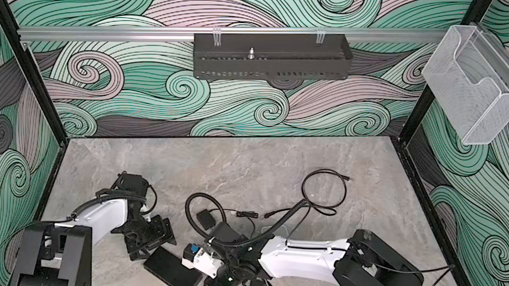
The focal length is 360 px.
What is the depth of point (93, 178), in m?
1.14
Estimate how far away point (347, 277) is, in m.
0.49
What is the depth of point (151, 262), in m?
0.93
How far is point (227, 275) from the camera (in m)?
0.78
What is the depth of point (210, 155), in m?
1.21
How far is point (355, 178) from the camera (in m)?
1.14
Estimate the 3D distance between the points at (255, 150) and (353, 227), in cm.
39.9
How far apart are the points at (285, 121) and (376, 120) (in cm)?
31.5
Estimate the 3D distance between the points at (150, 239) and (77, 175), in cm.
43.6
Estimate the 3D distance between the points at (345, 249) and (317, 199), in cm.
56.4
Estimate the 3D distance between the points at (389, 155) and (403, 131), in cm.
11.8
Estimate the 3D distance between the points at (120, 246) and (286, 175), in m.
0.55
